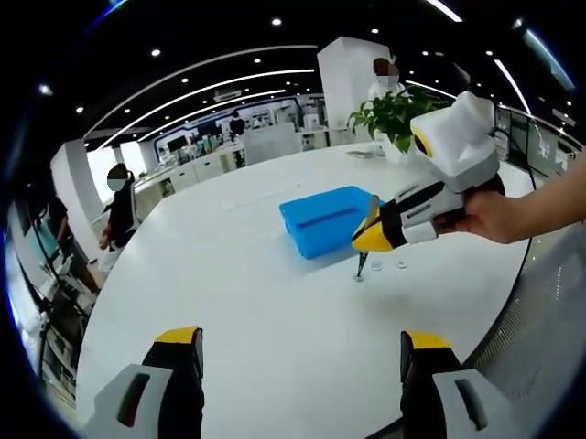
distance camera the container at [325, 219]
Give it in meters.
Maybe 0.390 m.
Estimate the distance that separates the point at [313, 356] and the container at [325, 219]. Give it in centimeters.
26.8 cm or so.
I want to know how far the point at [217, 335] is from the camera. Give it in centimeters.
Somewhere near 21.4 cm.
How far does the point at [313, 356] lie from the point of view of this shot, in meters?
About 0.180 m.
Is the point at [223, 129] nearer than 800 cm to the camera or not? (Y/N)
Y
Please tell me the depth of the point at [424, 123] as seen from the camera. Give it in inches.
4.4 in from the camera.
